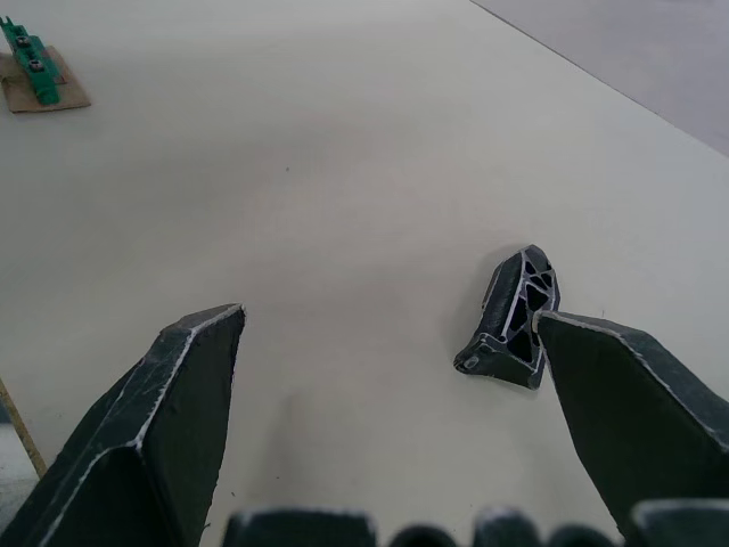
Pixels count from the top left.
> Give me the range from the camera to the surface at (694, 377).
2.6 in
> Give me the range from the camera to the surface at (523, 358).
5.7 in
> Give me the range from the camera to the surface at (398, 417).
5.3 in
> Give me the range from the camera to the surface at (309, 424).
5.0 in
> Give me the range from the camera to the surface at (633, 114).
11.7 in
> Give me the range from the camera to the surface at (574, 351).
3.5 in
